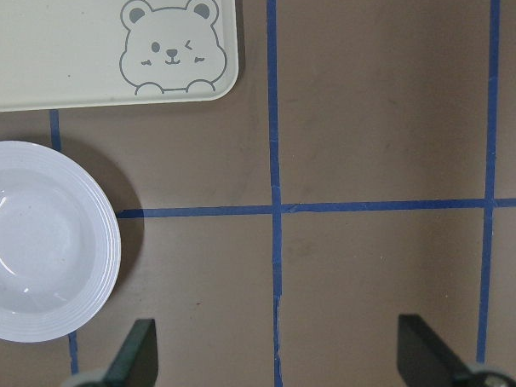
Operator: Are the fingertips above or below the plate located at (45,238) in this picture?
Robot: The fingertips appear below the plate located at (45,238) in the picture.
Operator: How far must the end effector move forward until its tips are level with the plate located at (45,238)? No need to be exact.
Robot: Around 29 centimeters to go.
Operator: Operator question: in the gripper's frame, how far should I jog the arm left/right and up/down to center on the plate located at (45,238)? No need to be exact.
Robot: Shift 24 centimeters to the left and 3 centimeters down.
